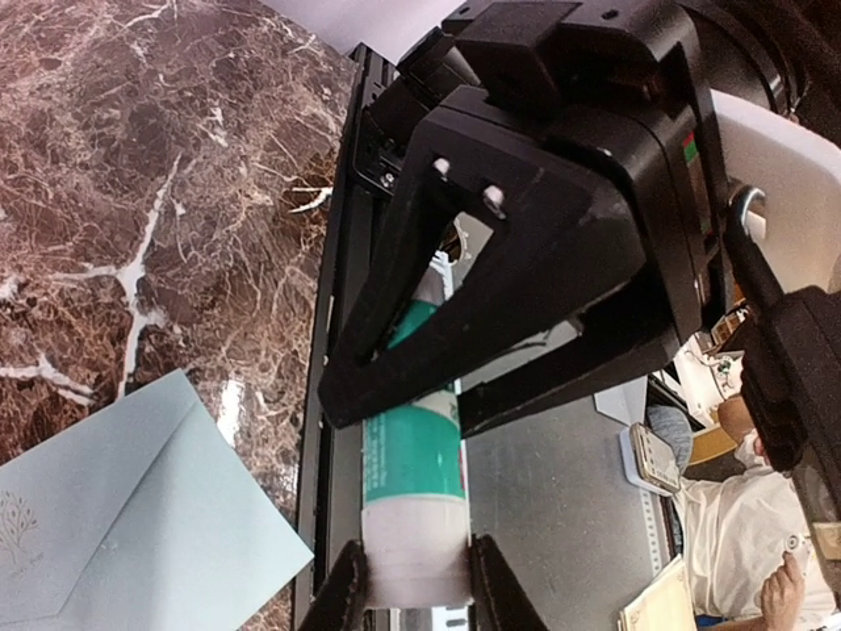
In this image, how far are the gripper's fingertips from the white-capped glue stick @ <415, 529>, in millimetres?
The white-capped glue stick @ <415, 529> is 16 mm away.

